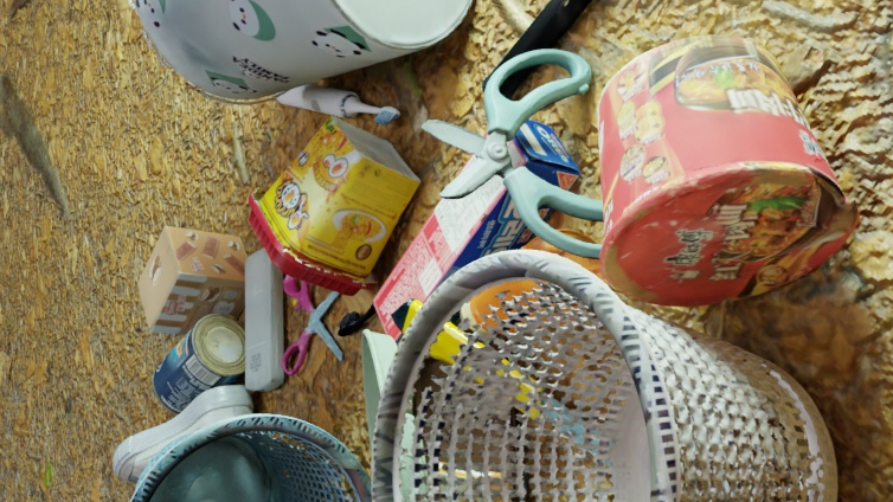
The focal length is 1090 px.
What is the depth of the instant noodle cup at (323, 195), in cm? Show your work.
Edges: (362, 129), (286, 275)
Actual span ≈ 14.7 cm
Span in pixels = √((362 − 286)² + (275 − 129)²) = 165 px
Distance from the camera = focal length × actual span ÷ span in pixels = 1090 × 14.7 ÷ 165 = 97.1 cm
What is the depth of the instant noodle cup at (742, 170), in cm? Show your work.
Edges: (718, 35), (718, 302)
Actual span ≈ 15.3 cm
Span in pixels = 302 − 35 = 267 px
Distance from the camera = focal length × actual span ÷ span in pixels = 1090 × 15.3 ÷ 267 = 62.5 cm
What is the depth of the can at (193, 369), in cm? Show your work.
Edges: (153, 383), (245, 336)
Actual span ≈ 11.3 cm
Span in pixels = √((245 − 153)² + (383 − 336)²) = 103 px
Distance from the camera = focal length × actual span ÷ span in pixels = 1090 × 11.3 ÷ 103 = 119.6 cm
